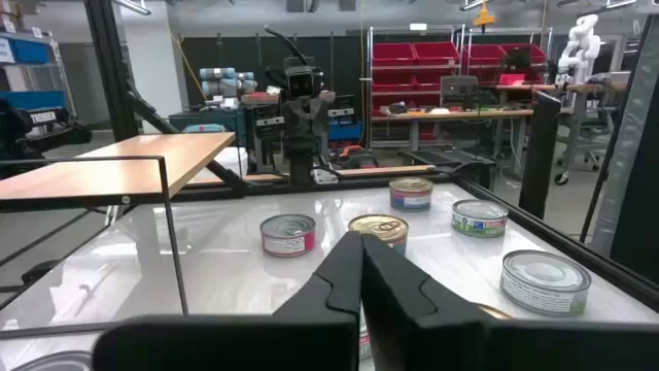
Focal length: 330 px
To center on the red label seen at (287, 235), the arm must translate left.
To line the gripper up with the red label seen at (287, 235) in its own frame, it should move 7.3 centimeters left and 17.8 centimeters down.
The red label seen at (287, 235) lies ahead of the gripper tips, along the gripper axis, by 33.1 centimeters.
